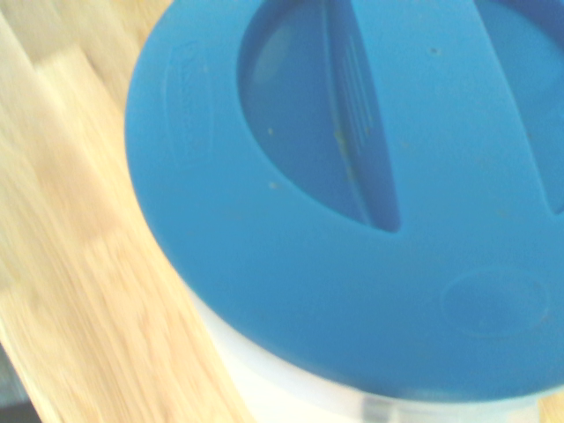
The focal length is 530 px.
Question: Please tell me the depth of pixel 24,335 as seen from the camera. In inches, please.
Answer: 21.2 inches.

